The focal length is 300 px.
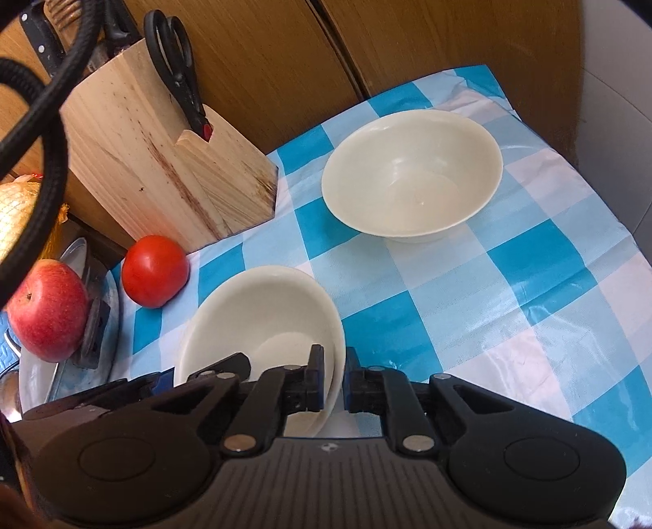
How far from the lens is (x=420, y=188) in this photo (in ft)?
0.688

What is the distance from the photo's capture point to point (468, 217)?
0.464 ft

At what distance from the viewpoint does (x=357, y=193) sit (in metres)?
0.204

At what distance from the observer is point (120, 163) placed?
0.193m

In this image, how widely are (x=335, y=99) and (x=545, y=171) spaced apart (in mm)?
225

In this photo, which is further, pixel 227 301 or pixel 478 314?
pixel 227 301

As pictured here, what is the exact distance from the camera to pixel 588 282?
0.135 metres

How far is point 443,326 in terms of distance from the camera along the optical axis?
167mm

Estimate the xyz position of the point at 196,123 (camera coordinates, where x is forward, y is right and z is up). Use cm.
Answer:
(20.2, -10.6, 12.8)

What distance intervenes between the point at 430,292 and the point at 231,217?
0.611ft

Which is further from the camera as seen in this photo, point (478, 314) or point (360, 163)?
point (360, 163)

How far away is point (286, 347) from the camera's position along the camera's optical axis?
183mm

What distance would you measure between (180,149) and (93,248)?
0.911ft

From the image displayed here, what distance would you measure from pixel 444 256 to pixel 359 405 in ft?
0.412

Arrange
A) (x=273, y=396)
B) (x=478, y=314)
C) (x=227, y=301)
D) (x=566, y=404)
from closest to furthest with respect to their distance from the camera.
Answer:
1. (x=273, y=396)
2. (x=566, y=404)
3. (x=478, y=314)
4. (x=227, y=301)

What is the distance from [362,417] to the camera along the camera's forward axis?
16.1cm

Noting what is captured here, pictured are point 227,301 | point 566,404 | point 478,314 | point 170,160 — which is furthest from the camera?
point 170,160

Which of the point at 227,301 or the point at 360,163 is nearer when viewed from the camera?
the point at 227,301

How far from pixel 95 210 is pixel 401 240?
1.211ft

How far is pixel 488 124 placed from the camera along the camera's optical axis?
220 millimetres

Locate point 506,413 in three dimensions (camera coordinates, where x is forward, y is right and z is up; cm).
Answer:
(6.1, 4.4, -3.2)

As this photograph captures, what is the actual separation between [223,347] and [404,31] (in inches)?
13.16

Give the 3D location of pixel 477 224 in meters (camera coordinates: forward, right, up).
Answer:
(0.186, 0.101, 0.040)
